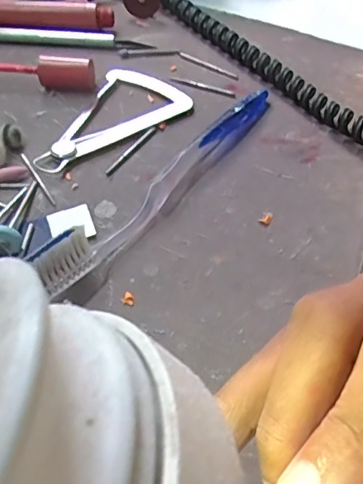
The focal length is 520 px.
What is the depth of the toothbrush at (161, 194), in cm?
25.6
